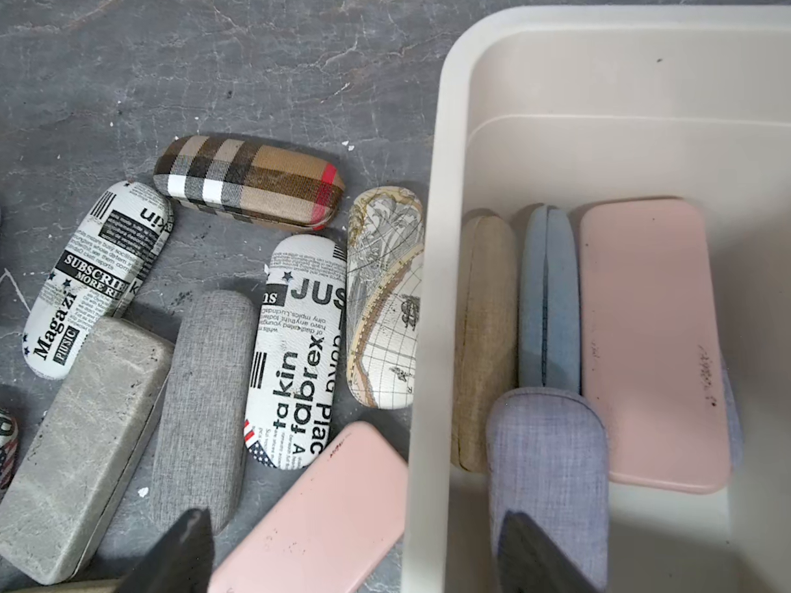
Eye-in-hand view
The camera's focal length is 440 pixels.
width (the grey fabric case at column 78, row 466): 0.07 m
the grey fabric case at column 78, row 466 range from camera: 0.30 m
